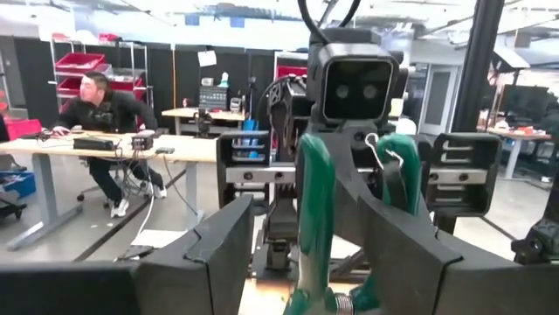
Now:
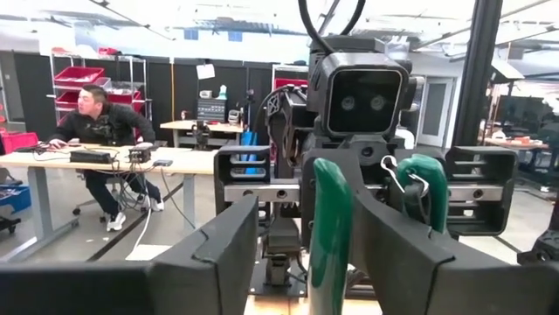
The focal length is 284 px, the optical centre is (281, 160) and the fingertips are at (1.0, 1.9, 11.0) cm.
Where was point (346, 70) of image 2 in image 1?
[339, 60]
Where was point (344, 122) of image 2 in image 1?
[338, 109]
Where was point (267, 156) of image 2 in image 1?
[267, 142]
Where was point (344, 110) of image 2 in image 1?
[338, 98]
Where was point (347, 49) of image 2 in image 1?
[342, 40]
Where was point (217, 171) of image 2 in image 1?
[220, 154]
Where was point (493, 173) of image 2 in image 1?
[480, 158]
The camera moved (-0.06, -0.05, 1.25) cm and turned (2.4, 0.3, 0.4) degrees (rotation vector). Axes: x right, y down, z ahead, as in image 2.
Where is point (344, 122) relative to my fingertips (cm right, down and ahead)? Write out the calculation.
Match in image 1: (338, 109)
Lens distortion: small
With the camera's turn undone = (338, 109) rotated by (-2.4, -0.3, -0.4) degrees = (336, 121)
Shift in x = 336 − 344 = -8 px, too small to triangulate
Depth ≈ 18.4 cm
Right of the camera = (x − centre x) × depth ÷ focal length = (344 − 281) × 18.4 ÷ 284 = 4.1 cm
Down from the camera = (y − centre y) × depth ÷ focal length = (122 − 160) × 18.4 ÷ 284 = -2.5 cm
From the fingertips = (right, down, depth) − fingertips = (4.1, -2.5, 18.4) − (1.0, 1.9, 11.0) = (3.1, -4.4, 7.4) cm
Between the fingers? no
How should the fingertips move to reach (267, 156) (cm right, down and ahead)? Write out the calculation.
Match in image 1: (267, 142)
Lens distortion: small
With the camera's turn undone = (267, 142) rotated by (-2.4, -0.3, -0.4) degrees = (265, 154)
Shift in x = 265 − 267 = -2 px, too small to triangulate
Depth ≈ 17.4 cm
Right of the camera = (x − centre x) × depth ÷ focal length = (267 − 281) × 17.4 ÷ 284 = -0.9 cm
Down from the camera = (y − centre y) × depth ÷ focal length = (156 − 160) × 17.4 ÷ 284 = -0.2 cm
From the fingertips = (right, down, depth) − fingertips = (-0.9, -0.2, 17.4) − (1.0, 1.9, 11.0) = (-1.9, -2.1, 6.4) cm
Between the fingers? no
